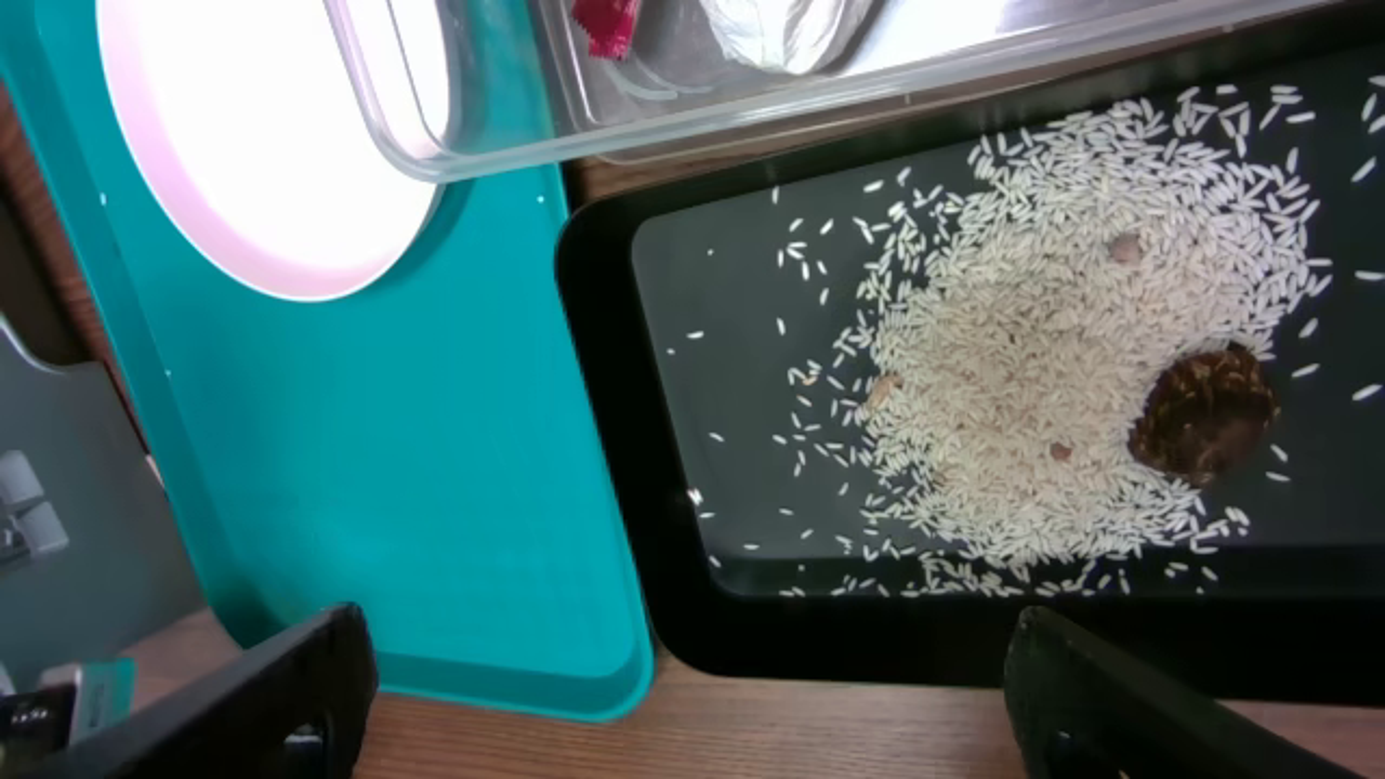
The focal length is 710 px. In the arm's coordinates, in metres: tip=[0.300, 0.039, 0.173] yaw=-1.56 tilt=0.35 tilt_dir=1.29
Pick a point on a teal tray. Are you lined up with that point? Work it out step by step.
Teal tray: pixel (368, 420)
Where the gripper would land: (852, 332)
Error right in the picture ≈ -0.235 m
Error up in the picture ≈ -0.068 m
Picture right, in the arm's axes = (cos(yaw), sin(yaw)) = (cos(-1.56), sin(-1.56)) = (0.011, -1.000)
Picture up, in the arm's axes = (-sin(yaw), cos(yaw)) = (1.000, 0.011)
Move = error right · picture right + error up · picture up = -0.235 · (0.011, -1.000) + (-0.068) · (1.000, 0.011) = (-0.071, 0.234) m
Goal = tip + move = (0.300, 0.039) + (-0.071, 0.234) = (0.229, 0.273) m
Length of the move = √((-0.071)² + 0.234²) = 0.245 m
Lined up (within 0.02 m)? 0.245 ≥ 0.02, so no
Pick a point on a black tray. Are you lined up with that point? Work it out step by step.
Black tray: pixel (1262, 639)
Where the gripper would land: (852, 332)
Error right in the picture ≈ 0.141 m
Error up in the picture ≈ -0.088 m
Picture right, in the arm's axes = (cos(yaw), sin(yaw)) = (cos(-1.56), sin(-1.56)) = (0.011, -1.000)
Picture up, in the arm's axes = (-sin(yaw), cos(yaw)) = (1.000, 0.011)
Move = error right · picture right + error up · picture up = 0.141 · (0.011, -1.000) + (-0.088) · (1.000, 0.011) = (-0.086, -0.142) m
Goal = tip + move = (0.300, 0.039) + (-0.086, -0.142) = (0.214, -0.103) m
Length of the move = √((-0.086)² + (-0.142)²) = 0.166 m
Lined up (within 0.02 m)? 0.166 ≥ 0.02, so no
